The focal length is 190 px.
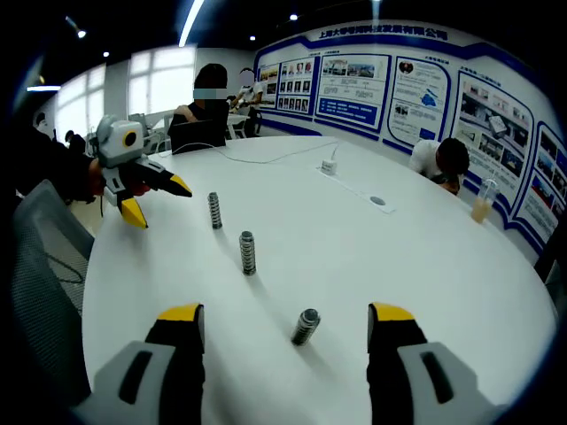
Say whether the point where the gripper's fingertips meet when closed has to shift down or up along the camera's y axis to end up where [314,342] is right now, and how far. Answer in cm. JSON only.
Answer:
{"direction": "down", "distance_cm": 5.7}

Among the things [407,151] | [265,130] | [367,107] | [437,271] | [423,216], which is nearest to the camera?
[437,271]

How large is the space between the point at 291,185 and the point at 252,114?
2.235 metres

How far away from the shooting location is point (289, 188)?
0.411 m

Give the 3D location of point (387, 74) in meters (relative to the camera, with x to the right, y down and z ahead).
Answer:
(1.163, -1.662, 1.429)

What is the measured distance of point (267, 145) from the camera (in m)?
0.731

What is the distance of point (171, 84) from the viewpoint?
9.097 ft

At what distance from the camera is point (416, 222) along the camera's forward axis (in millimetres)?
350

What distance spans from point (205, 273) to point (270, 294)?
0.270 ft

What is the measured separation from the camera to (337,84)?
80.59 inches

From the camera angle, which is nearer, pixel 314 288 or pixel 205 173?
pixel 314 288

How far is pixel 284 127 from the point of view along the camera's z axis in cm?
335.2

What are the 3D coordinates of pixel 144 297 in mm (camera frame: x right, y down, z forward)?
(-165, 92, 155)

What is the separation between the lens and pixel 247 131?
228.0cm

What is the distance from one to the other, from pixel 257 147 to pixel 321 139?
18.15 inches

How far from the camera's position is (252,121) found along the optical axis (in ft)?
7.308

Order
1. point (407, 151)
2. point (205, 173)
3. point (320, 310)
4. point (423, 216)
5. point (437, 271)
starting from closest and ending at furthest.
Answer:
1. point (320, 310)
2. point (437, 271)
3. point (423, 216)
4. point (205, 173)
5. point (407, 151)

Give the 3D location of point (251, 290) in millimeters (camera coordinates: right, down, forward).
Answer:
(-39, 80, 193)

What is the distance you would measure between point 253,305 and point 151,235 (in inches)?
7.85

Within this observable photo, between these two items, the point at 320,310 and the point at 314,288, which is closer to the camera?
the point at 320,310

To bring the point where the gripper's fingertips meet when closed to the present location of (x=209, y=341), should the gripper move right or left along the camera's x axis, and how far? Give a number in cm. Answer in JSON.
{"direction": "left", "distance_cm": 7.7}

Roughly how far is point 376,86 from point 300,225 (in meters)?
2.326

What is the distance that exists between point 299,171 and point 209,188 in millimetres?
248

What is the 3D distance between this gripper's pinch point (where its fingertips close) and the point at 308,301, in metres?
0.072

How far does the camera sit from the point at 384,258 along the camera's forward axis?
9.96 inches

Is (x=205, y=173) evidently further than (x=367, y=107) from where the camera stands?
No

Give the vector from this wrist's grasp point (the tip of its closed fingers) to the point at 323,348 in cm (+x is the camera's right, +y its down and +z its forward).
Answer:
(3.1, 6.2, 1.8)
